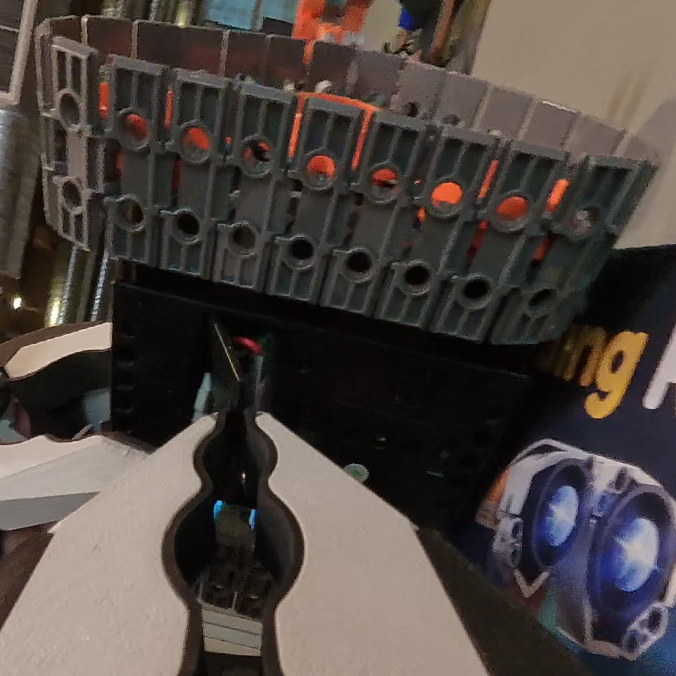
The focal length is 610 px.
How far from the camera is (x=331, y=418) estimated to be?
0.534ft

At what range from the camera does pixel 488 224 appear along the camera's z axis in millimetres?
133

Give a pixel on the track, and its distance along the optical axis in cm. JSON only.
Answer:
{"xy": [334, 213], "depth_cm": 13.1}

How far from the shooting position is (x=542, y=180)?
0.128 m

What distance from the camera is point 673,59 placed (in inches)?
11.42

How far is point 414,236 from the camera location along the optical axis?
13.3 cm

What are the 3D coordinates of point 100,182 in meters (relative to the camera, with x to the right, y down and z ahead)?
(-0.050, -0.030, 0.129)

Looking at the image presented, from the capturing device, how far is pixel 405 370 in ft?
0.513

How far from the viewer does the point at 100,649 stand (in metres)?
0.064

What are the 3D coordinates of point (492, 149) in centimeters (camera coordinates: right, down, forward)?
(2.5, -3.1, 12.5)

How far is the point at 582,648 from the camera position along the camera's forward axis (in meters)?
0.113
